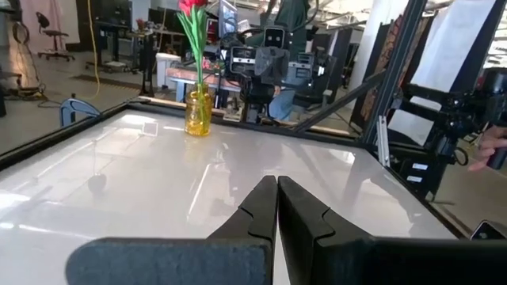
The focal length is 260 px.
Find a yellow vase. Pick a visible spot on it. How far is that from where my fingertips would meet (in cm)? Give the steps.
Where the fingertips would meet: at (278, 189), depth ~ 11.0 cm
Yellow vase: at (198, 113), depth ~ 62.4 cm
Ahead = object depth - fingertip depth = 62.4 - 11.0 = 51.4 cm
Right of the fingertips ~ -14.8 cm
Down from the fingertips ~ -9.4 cm
Total distance = sqrt(ahead**2 + right**2 + down**2) = sqrt(51.4**2 + (-14.8)**2 + (-9.4)**2) = 54.3 cm
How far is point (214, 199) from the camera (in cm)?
40.5
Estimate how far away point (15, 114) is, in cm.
263.8
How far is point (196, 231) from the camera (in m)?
0.333
